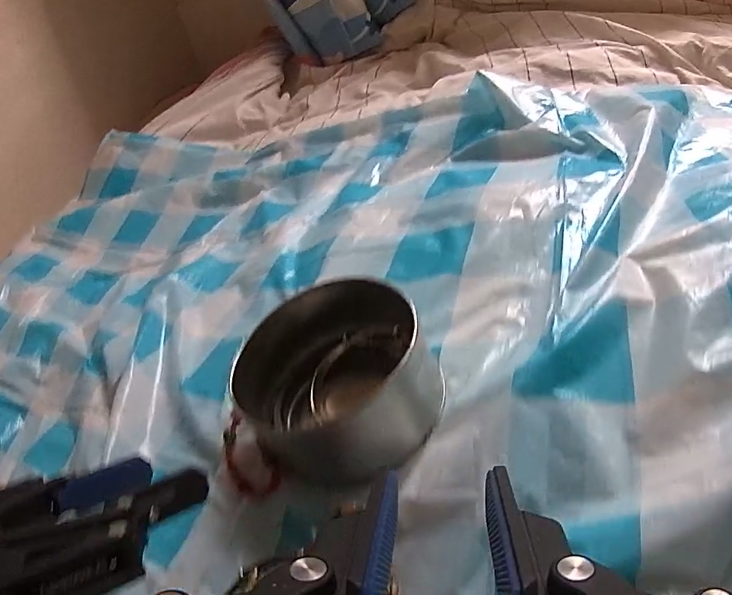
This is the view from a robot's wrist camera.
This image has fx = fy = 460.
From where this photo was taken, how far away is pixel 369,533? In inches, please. 3.2 in
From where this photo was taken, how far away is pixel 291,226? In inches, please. 17.2 in
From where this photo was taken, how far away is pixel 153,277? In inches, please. 19.5 in
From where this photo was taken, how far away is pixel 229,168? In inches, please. 24.4 in
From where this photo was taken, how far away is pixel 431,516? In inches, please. 6.6 in
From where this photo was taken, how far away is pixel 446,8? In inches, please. 33.6 in
